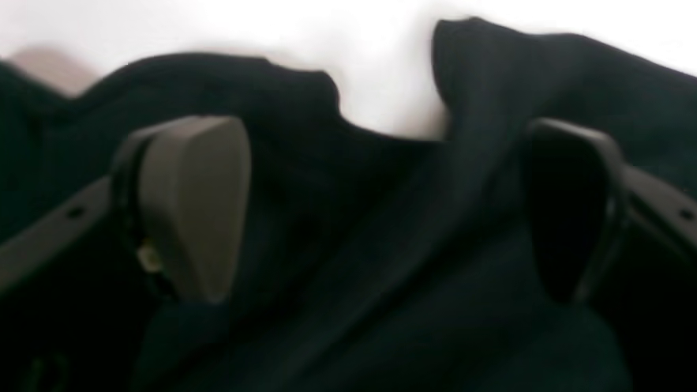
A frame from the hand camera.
The estimated depth of the point at (99, 15) from the camera is 21.0 centimetres.
Looking through the camera, the point at (29, 130) is about 18.5 centimetres away.
The distance from the camera to the point at (431, 108) is 21.7 centimetres.
The point at (631, 71) is at a depth of 17.7 centimetres.
The estimated depth of the point at (5, 77) from the camera is 19.8 centimetres.
